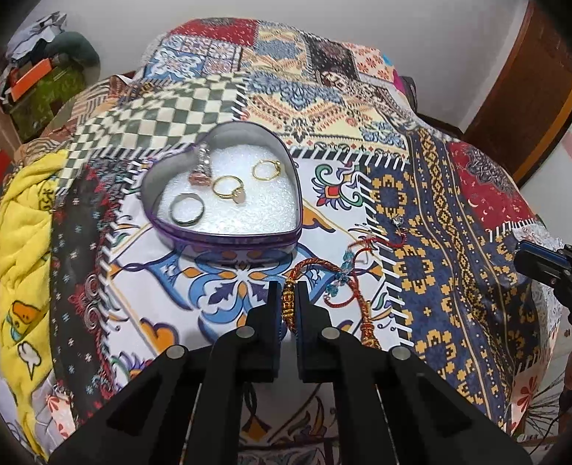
What's the depth to the surface at x=312, y=407? Answer in a sentence. -> The distance between the lens and the surface at x=312, y=407 is 8.6 centimetres.
Depth to the surface at x=347, y=336, please. Answer in a sentence. -> Looking through the camera, the surface at x=347, y=336 is about 7.6 centimetres away.
Say how far the surface at x=272, y=125 is from the surface at x=312, y=407. Answer in a sentence. -> Measured point to point, the surface at x=272, y=125 and the surface at x=312, y=407 are 20.9 centimetres apart.
In this photo, does the surface at x=295, y=199 lie less than 20 centimetres from the point the shot was taken from? Answer yes or no. -> yes
